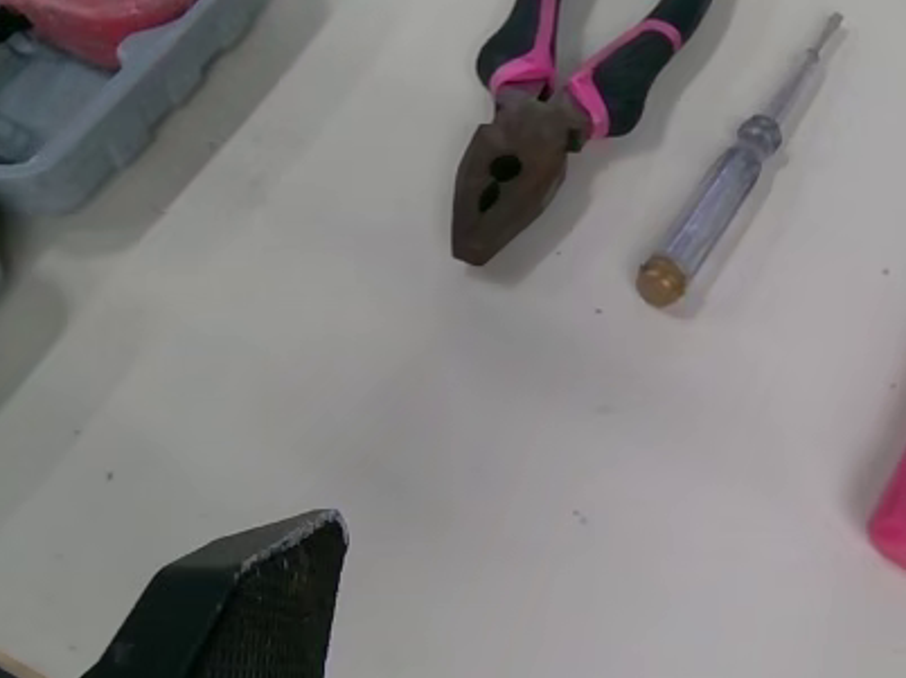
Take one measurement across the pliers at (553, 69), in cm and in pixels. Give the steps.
Actual size ≈ 4.9 cm
Edge pixels: (492, 36), (638, 116)
Size in pixels = √((638 − 492)² + (116 − 36)²) = 166 px
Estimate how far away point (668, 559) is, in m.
0.205
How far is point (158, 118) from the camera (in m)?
0.243
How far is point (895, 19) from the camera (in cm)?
28.0
